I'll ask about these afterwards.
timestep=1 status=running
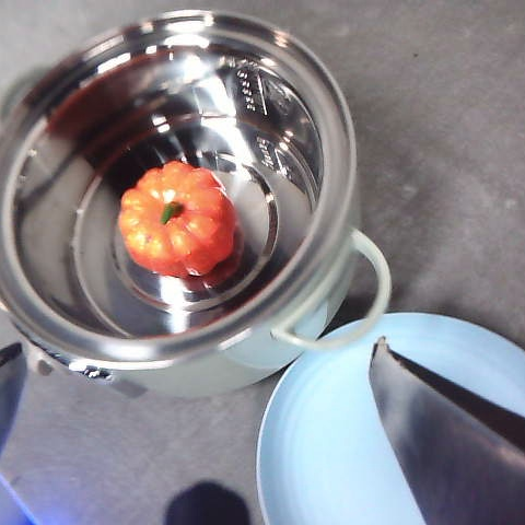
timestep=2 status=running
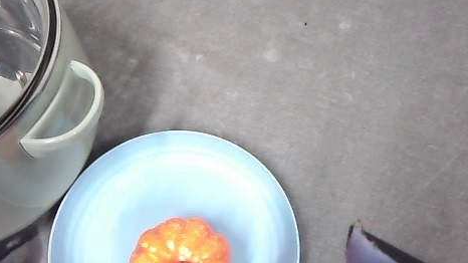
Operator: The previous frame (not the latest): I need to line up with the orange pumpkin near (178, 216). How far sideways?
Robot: 1.4 centimeters left.
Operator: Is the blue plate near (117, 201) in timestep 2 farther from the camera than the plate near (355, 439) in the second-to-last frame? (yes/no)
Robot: Yes.
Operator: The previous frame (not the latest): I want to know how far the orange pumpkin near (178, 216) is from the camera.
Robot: Approximately 30.9 centimeters.
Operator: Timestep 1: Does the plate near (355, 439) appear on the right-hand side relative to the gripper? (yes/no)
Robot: Yes.
